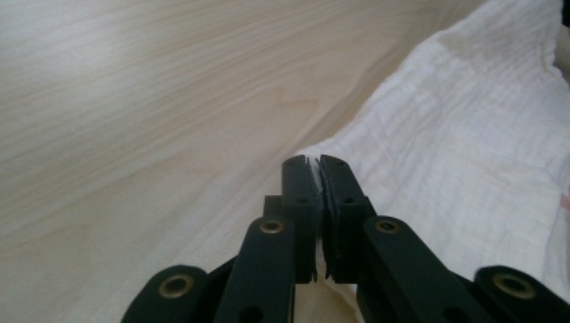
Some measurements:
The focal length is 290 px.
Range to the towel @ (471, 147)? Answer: 19.1 cm
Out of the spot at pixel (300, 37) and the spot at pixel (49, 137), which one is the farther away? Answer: the spot at pixel (300, 37)
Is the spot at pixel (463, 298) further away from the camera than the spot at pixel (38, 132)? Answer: no
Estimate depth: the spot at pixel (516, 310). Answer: 5.1 cm
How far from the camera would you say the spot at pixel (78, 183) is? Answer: 12.0 cm
